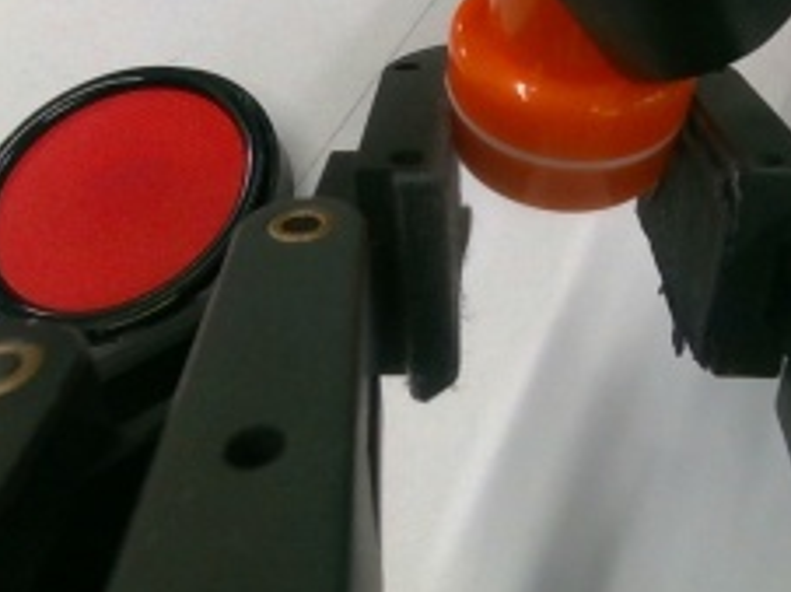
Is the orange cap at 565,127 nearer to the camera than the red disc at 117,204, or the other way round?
Going with the orange cap.
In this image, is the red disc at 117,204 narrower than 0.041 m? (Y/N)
N
